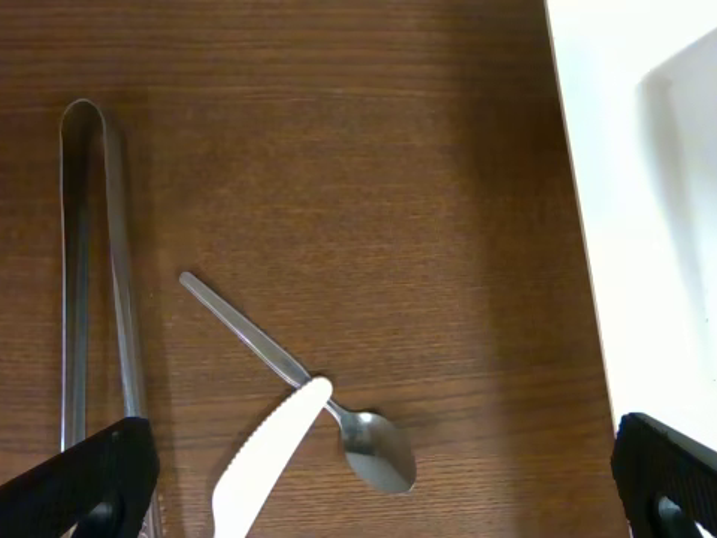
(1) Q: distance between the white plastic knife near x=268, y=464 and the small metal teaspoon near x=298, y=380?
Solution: About 3.9 cm.
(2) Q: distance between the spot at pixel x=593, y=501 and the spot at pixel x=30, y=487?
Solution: About 23.2 cm.
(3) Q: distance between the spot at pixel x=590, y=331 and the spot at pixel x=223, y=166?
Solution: About 19.5 cm.
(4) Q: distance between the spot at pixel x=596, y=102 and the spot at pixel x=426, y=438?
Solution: About 18.3 cm.
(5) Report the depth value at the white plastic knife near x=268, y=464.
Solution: About 22.1 cm.
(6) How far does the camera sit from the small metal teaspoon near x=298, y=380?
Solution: About 22.6 cm.
